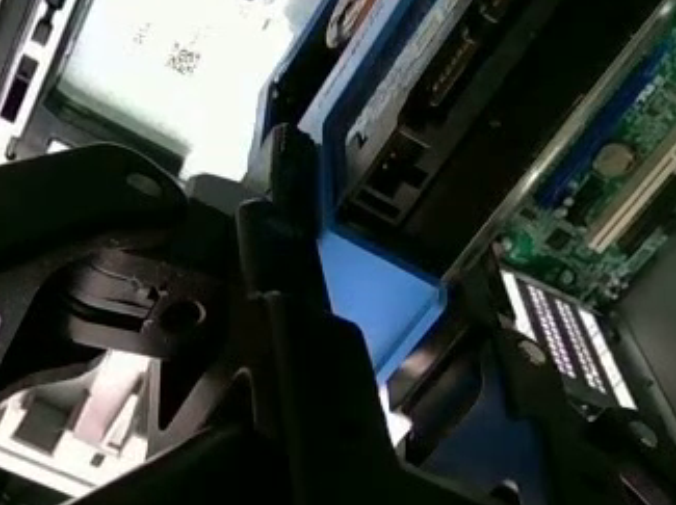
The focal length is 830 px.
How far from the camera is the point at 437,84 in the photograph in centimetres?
13.1

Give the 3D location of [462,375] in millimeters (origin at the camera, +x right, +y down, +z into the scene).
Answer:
(20, 19, 130)

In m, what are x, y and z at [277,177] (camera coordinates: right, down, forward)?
(-0.010, -0.012, 0.136)

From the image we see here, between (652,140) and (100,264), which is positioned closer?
(100,264)

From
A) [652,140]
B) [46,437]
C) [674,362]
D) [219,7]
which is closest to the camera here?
[219,7]

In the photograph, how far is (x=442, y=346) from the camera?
0.445 feet

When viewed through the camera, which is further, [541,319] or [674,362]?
[541,319]

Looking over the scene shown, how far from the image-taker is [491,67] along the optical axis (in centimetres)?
12.8

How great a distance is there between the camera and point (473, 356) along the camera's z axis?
0.131m

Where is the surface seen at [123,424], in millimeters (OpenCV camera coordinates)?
(-149, 120, 565)

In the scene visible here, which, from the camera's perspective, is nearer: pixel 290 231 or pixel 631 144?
pixel 290 231

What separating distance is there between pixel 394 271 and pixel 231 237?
30 mm

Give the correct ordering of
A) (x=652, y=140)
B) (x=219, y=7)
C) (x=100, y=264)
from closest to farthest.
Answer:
(x=100, y=264)
(x=219, y=7)
(x=652, y=140)

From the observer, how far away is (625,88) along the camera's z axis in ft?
1.441

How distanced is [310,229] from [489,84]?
0.036 m

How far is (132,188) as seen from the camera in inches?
4.17

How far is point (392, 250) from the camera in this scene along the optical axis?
136 mm

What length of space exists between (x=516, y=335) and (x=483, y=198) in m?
0.023

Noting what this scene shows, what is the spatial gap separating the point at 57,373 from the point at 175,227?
0.024 meters

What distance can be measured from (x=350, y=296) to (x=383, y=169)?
0.021 metres

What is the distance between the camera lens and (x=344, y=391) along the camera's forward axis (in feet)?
0.291

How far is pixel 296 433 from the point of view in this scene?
0.080 m

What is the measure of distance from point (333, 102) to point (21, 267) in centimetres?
8.1
